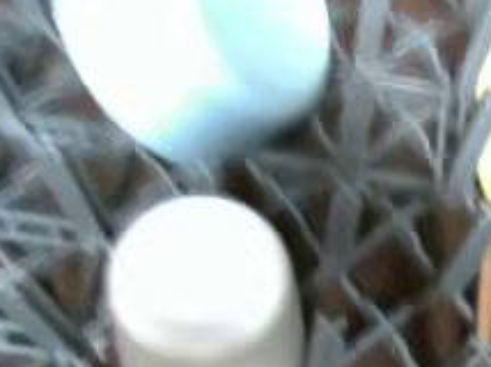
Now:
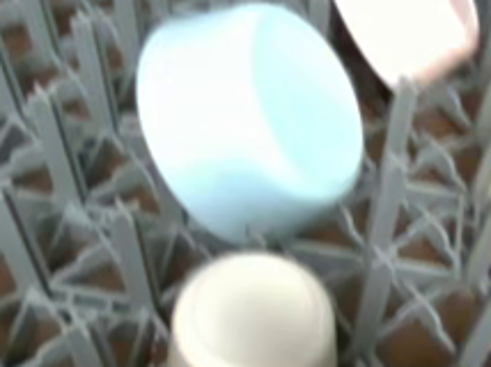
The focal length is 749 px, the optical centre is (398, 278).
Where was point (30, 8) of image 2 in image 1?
out of view
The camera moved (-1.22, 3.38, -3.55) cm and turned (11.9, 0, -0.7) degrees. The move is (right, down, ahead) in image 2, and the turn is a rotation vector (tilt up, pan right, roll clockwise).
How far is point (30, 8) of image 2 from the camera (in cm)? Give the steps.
Same point in image 1: out of view, so can't triangulate
Estimated depth ~ 42.9 cm
